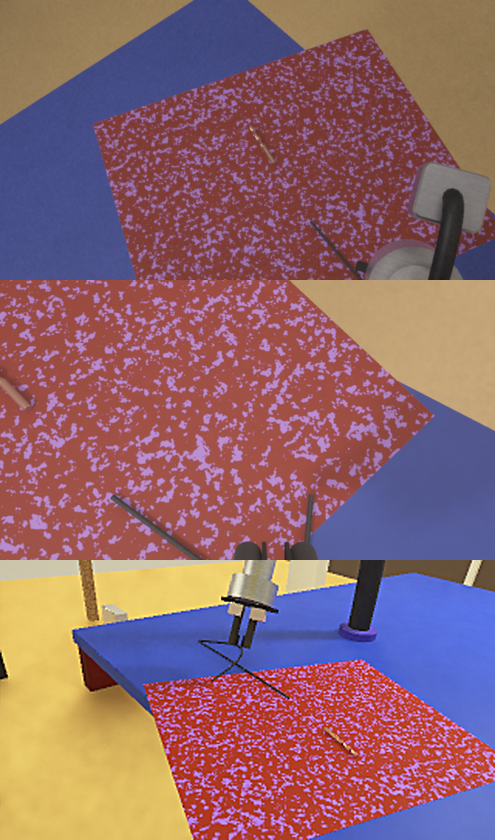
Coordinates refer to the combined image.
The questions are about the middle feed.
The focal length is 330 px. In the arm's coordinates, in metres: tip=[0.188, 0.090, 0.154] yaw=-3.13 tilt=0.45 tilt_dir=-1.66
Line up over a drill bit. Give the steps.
Drill bit: at (14, 395)
Where the gripper would land: (265, 548)
Gap right in the image: about -0.184 m
Gap up in the image: about 0.105 m
Image right, in the arm's axes = (cos(yaw), sin(yaw)) = (cos(-3.13), sin(-3.13)) = (-1.000, -0.012)
Image up, in the arm's axes = (-sin(yaw), cos(yaw)) = (0.012, -1.000)
Move = gap right * image right + gap up * image up = -0.184 * (-1.000, -0.012) + 0.105 * (0.012, -1.000) = (0.185, -0.103) m
Goal = tip + move = (0.188, 0.090) + (0.185, -0.103) = (0.373, -0.013) m
Distance to move = sqrt(0.185^2 + (-0.103)^2) = 0.212 m
Already lined up (within 0.02 m)? 0.212 >= 0.02, so no
